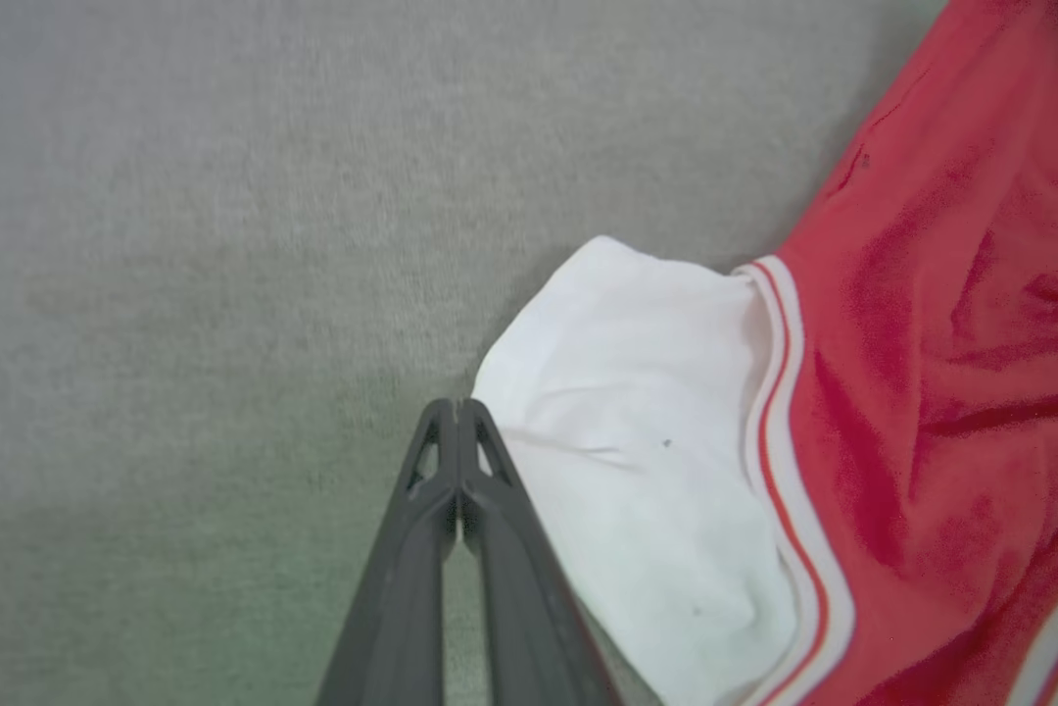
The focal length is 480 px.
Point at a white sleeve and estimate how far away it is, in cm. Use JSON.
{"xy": [639, 472], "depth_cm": 13.7}
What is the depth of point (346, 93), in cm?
18.5
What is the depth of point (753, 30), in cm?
21.5
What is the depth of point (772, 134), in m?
0.191
